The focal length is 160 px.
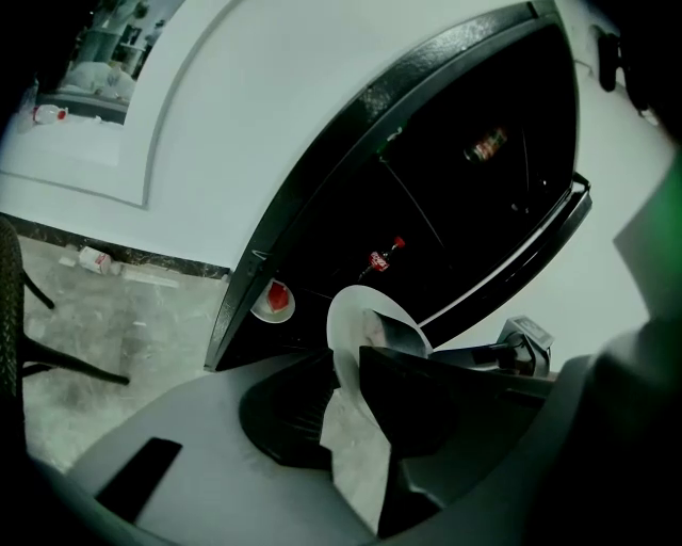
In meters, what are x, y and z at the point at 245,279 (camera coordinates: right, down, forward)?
(-0.094, 0.008, 0.139)

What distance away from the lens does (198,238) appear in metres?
0.41

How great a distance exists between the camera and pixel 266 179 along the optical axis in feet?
1.19

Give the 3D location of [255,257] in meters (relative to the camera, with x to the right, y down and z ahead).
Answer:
(-0.076, -0.012, 0.125)

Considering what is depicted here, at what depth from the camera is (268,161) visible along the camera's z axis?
32.6 cm

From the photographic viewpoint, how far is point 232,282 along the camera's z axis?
140mm

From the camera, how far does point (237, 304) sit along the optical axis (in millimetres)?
161

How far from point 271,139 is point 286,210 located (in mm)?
344

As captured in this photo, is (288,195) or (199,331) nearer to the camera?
(288,195)

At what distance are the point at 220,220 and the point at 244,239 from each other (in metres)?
0.10

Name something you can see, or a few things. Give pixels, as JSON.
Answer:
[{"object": "plate", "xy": [346, 320]}]

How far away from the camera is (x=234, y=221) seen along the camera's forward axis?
0.42 meters

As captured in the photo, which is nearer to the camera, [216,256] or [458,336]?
[458,336]

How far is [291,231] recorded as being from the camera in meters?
0.12

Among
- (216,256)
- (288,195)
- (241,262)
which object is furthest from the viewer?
(216,256)

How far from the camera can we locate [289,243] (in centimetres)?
12.2

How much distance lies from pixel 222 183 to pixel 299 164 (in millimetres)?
401

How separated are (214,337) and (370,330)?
256 mm
